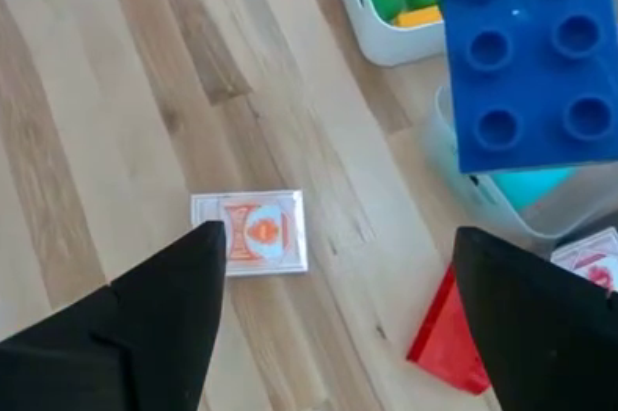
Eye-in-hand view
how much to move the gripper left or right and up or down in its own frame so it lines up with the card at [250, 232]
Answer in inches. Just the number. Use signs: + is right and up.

[-1.8, -5.7]

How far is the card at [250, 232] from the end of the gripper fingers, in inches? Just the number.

12.0

